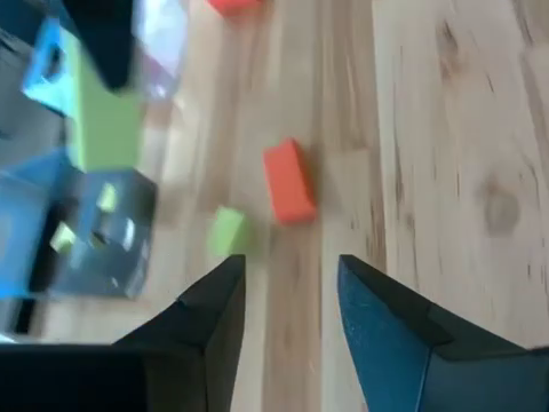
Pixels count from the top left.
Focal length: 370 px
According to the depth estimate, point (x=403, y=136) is 26.1 centimeters from the camera.
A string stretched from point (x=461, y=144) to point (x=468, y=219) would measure 5.0 centimeters.
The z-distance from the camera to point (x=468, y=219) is 22.1 centimeters.
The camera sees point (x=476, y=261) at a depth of 21.1 centimeters.
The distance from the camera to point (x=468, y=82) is 24.9 centimeters.
